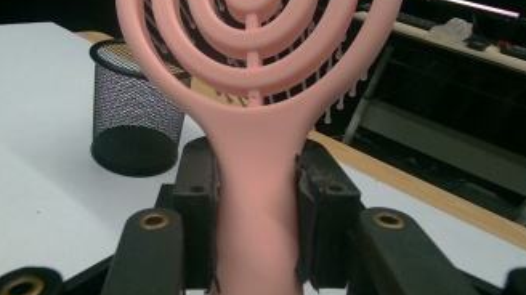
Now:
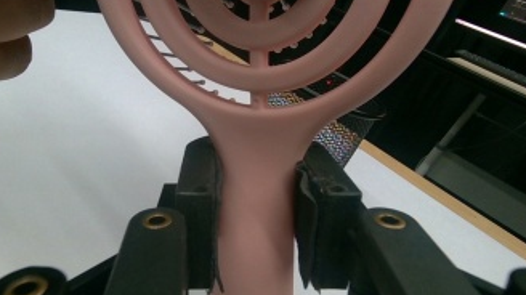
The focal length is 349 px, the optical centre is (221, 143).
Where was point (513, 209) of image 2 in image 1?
[438, 141]
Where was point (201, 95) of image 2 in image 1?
moved
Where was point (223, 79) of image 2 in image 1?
moved
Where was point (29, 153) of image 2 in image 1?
out of view
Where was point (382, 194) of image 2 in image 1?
hidden
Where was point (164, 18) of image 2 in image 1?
moved
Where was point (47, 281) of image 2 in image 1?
on the gripper
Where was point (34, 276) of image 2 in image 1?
on the gripper
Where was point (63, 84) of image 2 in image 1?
out of view
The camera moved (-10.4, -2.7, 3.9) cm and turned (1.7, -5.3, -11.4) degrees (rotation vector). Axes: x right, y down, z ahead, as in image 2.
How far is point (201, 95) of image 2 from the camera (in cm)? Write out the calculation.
Same point in image 1: it moved, so can't triangulate
Depth: about 7.9 cm
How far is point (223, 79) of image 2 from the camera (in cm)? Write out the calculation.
Same point in image 1: it moved, so can't triangulate
Depth: about 7.5 cm
